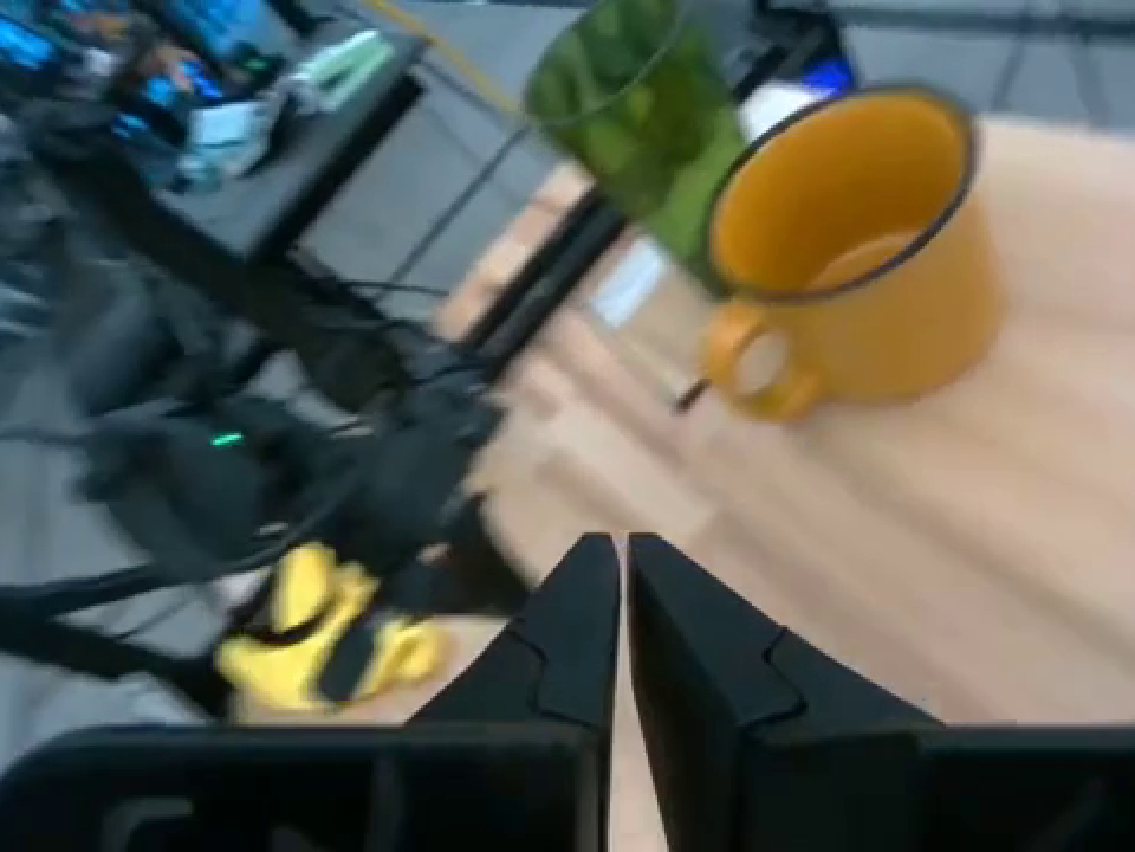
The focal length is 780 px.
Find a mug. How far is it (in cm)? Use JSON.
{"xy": [850, 228], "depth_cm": 36.3}
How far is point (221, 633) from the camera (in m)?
0.825
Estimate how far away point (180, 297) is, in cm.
37.6
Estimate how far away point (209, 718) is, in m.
0.774
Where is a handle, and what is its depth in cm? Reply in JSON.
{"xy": [786, 398], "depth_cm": 35.3}
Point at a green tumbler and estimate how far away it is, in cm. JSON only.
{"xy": [627, 93], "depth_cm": 34.7}
